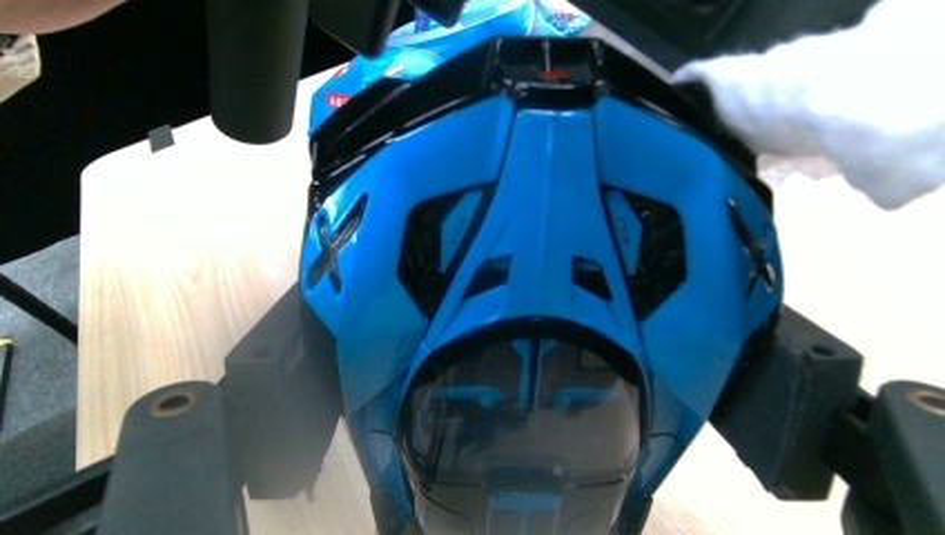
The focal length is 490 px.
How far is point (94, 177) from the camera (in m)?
0.430
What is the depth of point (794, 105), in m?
0.070
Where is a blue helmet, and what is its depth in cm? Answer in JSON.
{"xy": [540, 277], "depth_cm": 6.2}
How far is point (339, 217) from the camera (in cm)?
6.5
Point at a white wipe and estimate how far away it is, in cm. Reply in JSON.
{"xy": [834, 96], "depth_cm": 6.9}
